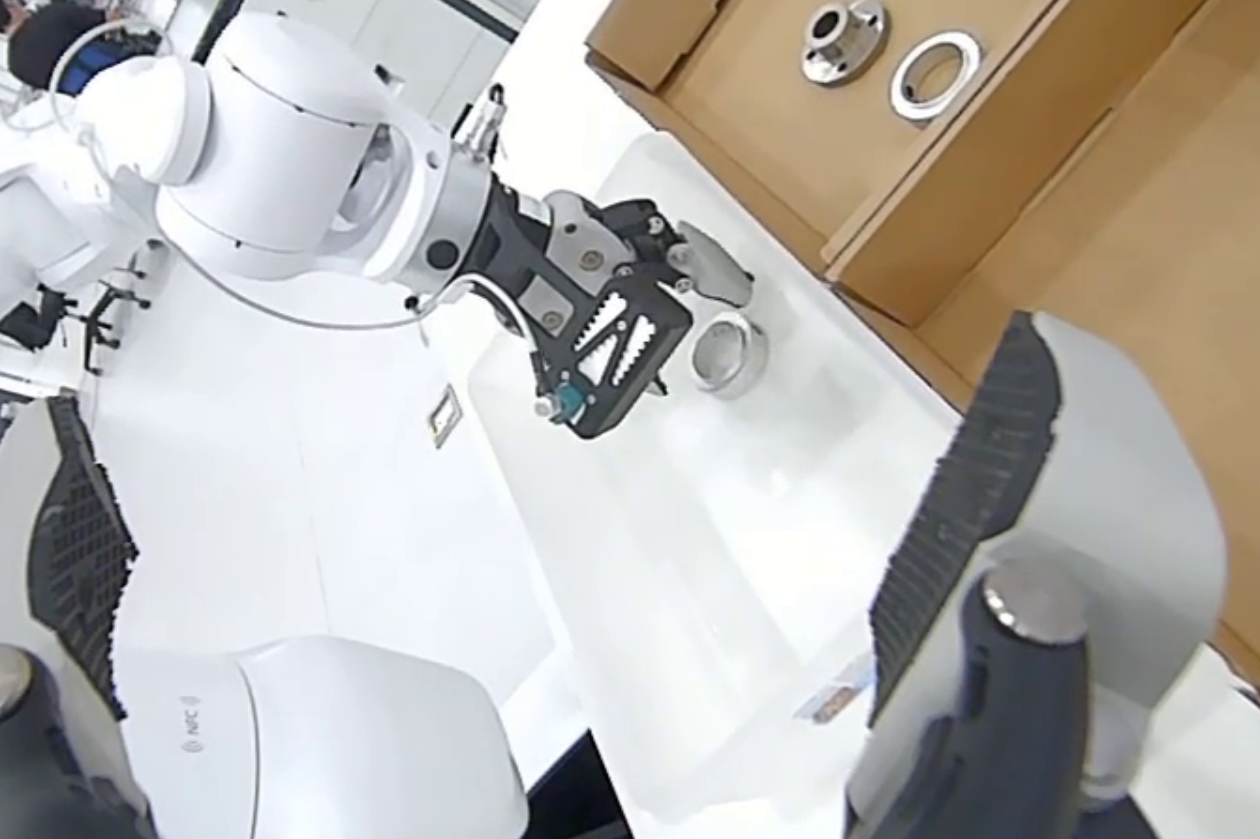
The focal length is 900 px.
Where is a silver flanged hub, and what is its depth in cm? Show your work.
Position in the image: (847, 32)
Endpoints: (802, 52), (889, 31)
Size in pixels = sqrt((889 - 802)^2 + (52 - 31)^2) = 89 px
Real size ≈ 5.1 cm
Depth = focal length * real size / size in pixels = 900 * 5.1 / 89 = 51.6 cm
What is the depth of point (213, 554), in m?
3.237
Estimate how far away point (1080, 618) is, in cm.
7.0
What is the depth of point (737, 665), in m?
0.462
